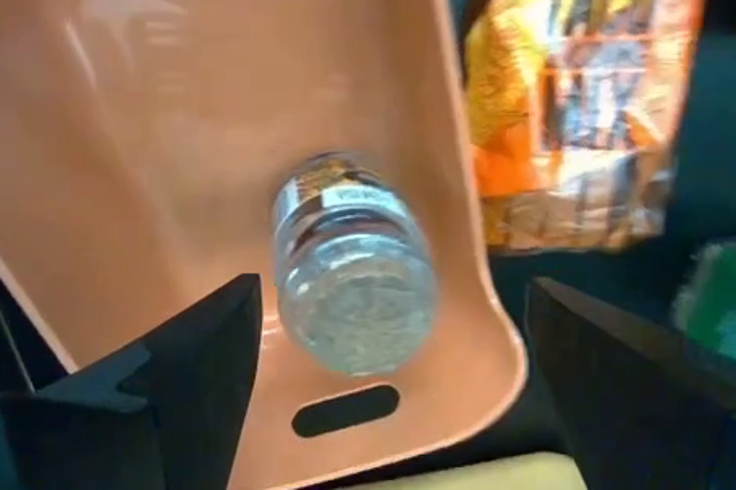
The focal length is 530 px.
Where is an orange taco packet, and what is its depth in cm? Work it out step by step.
Pixel: (579, 91)
Endpoints: (465, 50), (685, 97)
Size in the image = √((685 - 465)² + (97 - 50)²) = 225 px
True size ≈ 6.8 cm
Distance from the camera = focal length · true size / size in the image = 530 · 6.8 / 225 = 16.0 cm
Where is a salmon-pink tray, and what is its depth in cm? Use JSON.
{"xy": [7, 154], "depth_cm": 12.5}
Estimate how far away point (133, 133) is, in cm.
15.6
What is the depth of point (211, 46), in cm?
14.6
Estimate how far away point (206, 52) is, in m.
0.147
